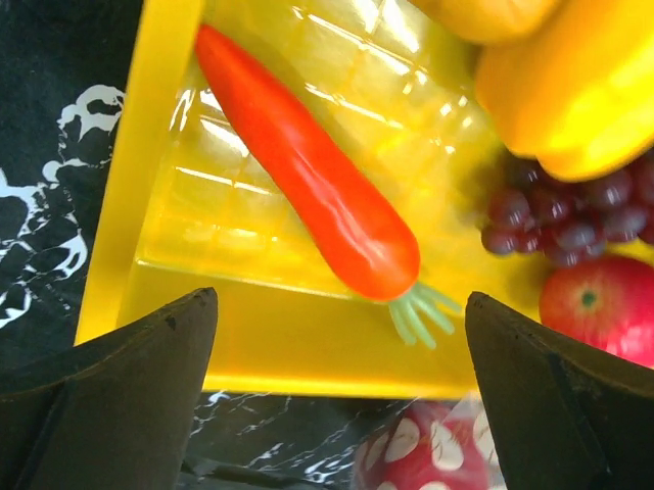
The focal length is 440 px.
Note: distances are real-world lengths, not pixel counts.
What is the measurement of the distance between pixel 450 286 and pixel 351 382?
0.101 metres

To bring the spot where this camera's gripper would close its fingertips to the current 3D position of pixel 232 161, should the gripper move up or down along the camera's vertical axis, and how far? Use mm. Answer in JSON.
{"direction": "up", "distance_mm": 55}

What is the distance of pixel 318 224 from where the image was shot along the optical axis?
184 mm

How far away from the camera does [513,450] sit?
4.09 inches

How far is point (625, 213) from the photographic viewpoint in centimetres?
19.0

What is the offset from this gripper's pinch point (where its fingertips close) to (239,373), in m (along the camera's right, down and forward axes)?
(-0.042, 0.037, 0.047)

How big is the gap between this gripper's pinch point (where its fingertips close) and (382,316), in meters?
0.128

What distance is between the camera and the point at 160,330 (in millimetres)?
108

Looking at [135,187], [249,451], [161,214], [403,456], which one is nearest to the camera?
[135,187]

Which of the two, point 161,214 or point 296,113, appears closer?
point 296,113

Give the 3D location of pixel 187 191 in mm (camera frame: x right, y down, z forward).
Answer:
(-61, -24, 198)

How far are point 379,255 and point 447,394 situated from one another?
4.45 inches

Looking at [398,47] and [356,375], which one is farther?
[356,375]

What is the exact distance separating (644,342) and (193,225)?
0.251 meters

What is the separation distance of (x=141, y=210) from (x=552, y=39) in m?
0.137

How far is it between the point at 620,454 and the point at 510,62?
127 mm

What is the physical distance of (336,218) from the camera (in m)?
0.181

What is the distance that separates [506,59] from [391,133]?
6.3 centimetres

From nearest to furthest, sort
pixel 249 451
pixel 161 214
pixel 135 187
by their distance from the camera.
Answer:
pixel 135 187
pixel 161 214
pixel 249 451

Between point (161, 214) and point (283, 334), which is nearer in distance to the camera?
point (161, 214)

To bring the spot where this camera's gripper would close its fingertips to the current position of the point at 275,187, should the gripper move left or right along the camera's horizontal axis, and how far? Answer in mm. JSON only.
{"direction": "left", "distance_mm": 28}

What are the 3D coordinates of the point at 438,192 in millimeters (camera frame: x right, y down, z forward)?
(59, -28, 231)

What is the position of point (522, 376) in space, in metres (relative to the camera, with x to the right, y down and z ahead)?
(0.045, 0.030, 0.099)

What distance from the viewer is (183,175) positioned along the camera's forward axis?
7.60 inches

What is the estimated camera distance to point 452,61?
18.7 centimetres

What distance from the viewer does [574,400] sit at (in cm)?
7.7

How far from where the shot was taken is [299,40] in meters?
0.168
